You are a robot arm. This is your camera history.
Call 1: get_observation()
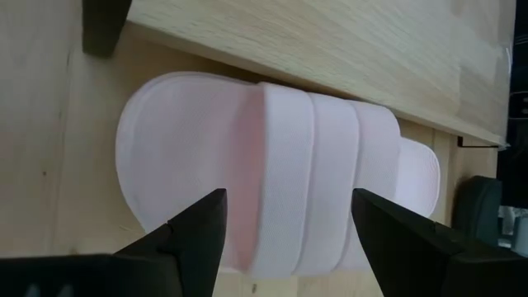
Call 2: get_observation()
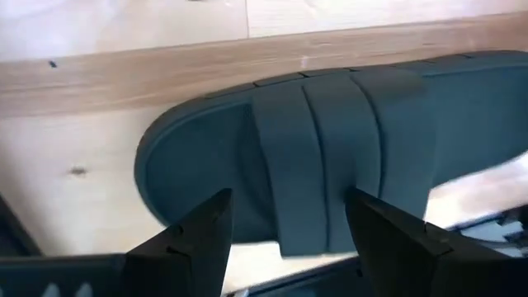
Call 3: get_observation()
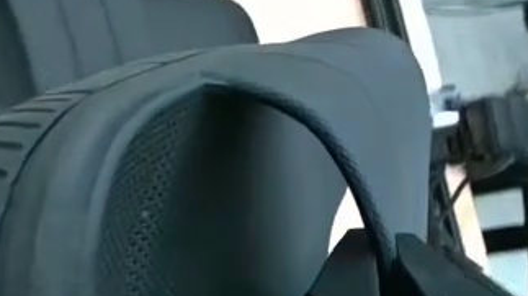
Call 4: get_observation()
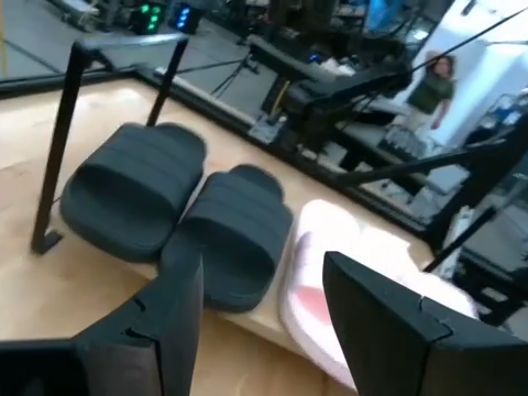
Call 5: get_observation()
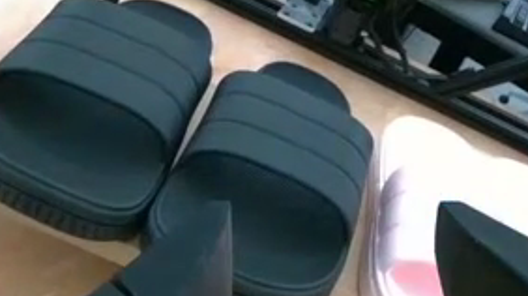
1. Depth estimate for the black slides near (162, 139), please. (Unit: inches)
11.2 inches
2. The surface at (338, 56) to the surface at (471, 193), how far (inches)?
16.8 inches
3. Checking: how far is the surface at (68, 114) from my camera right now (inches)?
11.0 inches
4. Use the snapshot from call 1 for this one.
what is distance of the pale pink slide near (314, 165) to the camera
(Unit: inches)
4.7 inches
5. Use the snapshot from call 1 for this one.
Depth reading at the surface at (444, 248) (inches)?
2.4 inches
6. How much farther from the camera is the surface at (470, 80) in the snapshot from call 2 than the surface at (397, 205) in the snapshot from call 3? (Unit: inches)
1.3 inches
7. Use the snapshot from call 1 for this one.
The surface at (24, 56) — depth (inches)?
4.0 inches
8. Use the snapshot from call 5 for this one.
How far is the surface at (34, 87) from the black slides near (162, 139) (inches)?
2.5 inches
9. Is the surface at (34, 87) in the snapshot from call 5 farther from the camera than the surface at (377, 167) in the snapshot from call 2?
yes
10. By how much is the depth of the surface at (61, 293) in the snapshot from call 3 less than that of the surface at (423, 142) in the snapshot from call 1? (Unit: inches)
8.1 inches
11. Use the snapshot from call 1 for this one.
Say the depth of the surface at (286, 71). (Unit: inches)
4.7 inches
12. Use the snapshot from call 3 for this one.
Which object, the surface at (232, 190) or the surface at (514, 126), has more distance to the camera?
the surface at (514, 126)
